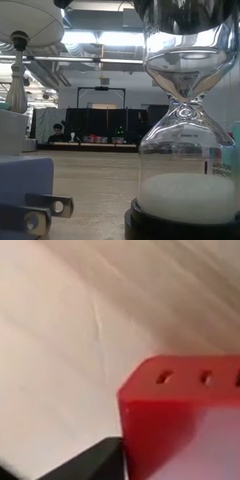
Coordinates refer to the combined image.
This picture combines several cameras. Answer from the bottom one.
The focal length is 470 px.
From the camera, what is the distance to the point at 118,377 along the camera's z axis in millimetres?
125

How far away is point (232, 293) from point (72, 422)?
5.8 centimetres

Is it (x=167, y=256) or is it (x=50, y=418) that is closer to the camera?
(x=167, y=256)

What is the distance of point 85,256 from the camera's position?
11.6 cm

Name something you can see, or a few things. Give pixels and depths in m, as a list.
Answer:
- red charger block (227, 474): 0.096 m

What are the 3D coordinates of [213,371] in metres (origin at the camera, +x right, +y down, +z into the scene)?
(0.021, 0.003, 0.105)

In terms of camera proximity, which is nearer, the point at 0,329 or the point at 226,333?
the point at 226,333

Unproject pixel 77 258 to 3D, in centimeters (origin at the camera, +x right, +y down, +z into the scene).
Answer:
(-0.9, -2.4, 11.7)

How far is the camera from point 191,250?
0.351 feet

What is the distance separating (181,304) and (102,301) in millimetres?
20

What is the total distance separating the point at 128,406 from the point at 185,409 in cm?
1.2

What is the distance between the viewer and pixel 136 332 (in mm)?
119

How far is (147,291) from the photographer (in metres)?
0.114

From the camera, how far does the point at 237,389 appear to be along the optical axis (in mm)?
95

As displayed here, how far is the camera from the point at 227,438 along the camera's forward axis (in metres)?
0.093

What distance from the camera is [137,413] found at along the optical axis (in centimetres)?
9.8

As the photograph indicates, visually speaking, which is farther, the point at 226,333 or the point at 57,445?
the point at 57,445

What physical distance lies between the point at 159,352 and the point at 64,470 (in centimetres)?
4.3
